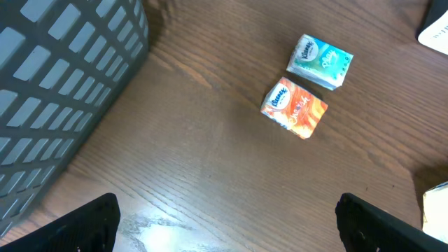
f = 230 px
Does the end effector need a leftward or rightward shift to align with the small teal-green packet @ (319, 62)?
Should be right.
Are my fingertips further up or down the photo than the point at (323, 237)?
In the photo, the fingertips appear further up.
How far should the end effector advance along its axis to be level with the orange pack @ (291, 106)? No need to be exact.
8 inches.
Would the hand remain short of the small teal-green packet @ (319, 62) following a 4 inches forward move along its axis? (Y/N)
Y
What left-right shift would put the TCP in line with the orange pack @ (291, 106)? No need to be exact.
That's 3 inches right.
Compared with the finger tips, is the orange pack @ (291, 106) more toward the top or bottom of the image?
The orange pack @ (291, 106) is nearer the top of the image than the finger tips.
